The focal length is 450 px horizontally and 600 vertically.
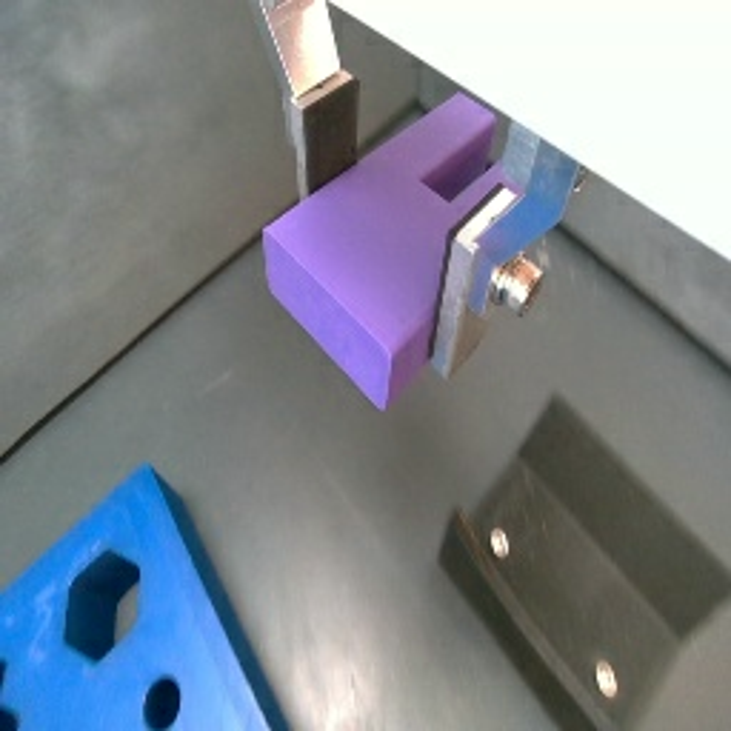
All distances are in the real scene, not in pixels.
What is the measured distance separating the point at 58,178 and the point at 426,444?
30.1cm

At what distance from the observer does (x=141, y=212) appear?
348 mm

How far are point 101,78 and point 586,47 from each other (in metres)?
0.36

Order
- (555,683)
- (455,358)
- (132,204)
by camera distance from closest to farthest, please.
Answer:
(455,358) → (555,683) → (132,204)

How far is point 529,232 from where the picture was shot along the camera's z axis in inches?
4.02

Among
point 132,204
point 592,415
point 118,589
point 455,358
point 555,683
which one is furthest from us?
point 132,204

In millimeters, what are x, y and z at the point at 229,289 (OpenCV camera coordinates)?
(-108, -50, 378)

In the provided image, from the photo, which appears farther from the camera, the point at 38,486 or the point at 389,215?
the point at 38,486

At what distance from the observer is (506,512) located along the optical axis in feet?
0.94

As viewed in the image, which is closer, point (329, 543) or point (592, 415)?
point (329, 543)

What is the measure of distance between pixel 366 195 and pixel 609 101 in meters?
0.10

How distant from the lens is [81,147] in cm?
32.4

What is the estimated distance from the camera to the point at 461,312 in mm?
118

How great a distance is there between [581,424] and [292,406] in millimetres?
195

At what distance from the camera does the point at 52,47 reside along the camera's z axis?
1.018 ft

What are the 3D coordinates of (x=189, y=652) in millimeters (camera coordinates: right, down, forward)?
(-86, 109, 227)

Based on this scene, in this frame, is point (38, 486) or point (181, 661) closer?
point (181, 661)

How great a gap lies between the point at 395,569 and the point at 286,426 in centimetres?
10.8

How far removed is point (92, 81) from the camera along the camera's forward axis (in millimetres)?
323

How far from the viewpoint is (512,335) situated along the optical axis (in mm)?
344

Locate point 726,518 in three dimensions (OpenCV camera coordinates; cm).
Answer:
(23.6, 7.2, 28.3)

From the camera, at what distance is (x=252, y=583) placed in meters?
0.29

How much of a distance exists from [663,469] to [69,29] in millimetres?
469
